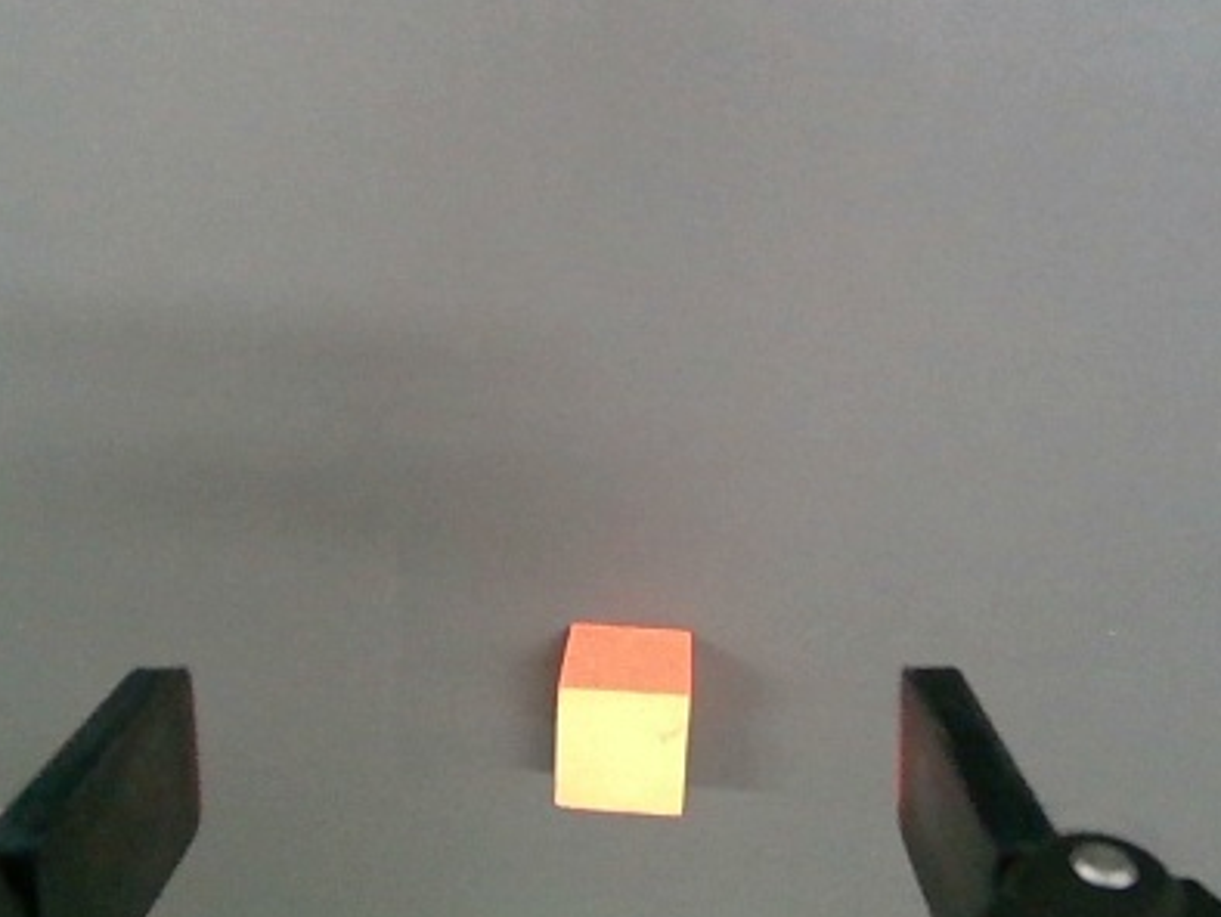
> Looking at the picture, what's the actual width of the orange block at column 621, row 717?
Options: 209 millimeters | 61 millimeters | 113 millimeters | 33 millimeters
61 millimeters
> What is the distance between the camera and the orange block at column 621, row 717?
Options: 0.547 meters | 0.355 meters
0.547 meters
